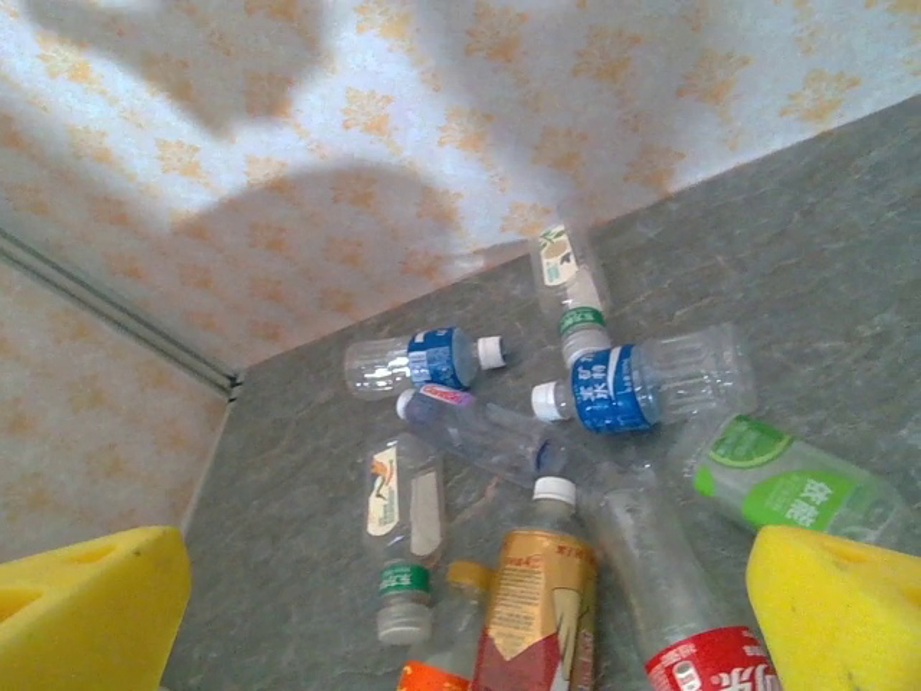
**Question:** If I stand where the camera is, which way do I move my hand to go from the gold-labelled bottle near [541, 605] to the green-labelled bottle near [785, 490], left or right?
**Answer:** right

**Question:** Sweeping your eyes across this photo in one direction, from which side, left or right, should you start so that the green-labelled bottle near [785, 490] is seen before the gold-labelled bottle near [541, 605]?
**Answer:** right

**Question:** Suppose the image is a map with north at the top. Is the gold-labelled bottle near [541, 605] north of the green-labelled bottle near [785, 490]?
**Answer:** no

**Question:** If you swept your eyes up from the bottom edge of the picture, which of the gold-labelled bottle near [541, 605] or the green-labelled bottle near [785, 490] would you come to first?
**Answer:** the gold-labelled bottle

